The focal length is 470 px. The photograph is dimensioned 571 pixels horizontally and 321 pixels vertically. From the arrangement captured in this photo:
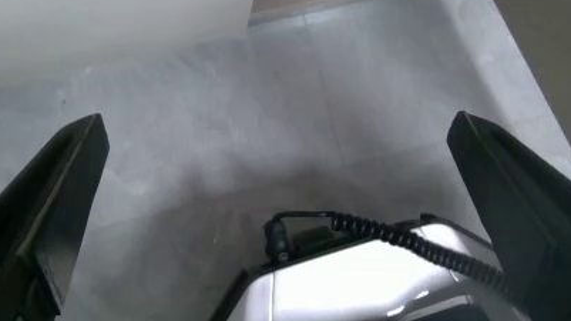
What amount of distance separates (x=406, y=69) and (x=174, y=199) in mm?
441

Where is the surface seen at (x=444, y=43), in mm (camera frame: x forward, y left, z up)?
(811, -272, 201)

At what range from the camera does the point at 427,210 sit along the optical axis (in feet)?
2.583

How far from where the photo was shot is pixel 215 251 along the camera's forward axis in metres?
0.719

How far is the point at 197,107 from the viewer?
724 millimetres

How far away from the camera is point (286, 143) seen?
75.0 centimetres

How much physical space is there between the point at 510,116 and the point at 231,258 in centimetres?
53.4

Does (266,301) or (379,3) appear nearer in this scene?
(266,301)

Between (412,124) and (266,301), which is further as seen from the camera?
(412,124)

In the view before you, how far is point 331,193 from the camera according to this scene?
2.493 ft

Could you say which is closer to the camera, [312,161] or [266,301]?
[266,301]

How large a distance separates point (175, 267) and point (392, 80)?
46.7cm

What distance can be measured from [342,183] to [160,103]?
1.049 feet

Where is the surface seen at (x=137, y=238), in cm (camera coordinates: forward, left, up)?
(69.6, 22.9, -12.0)

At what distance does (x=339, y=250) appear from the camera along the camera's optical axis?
0.514 meters

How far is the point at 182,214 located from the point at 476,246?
0.412 meters

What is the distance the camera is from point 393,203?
2.556ft

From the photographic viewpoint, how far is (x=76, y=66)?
584mm

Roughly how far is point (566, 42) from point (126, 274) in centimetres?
68.3

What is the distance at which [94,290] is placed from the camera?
680 millimetres

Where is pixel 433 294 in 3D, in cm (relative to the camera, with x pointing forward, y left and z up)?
(52.9, -16.3, -14.8)
